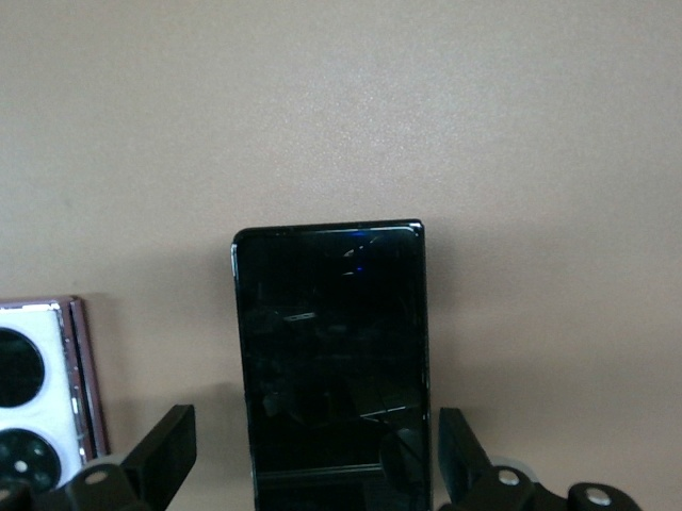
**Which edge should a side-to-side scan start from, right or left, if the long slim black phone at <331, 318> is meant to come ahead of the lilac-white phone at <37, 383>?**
right

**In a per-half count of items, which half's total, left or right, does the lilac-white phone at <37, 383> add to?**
left

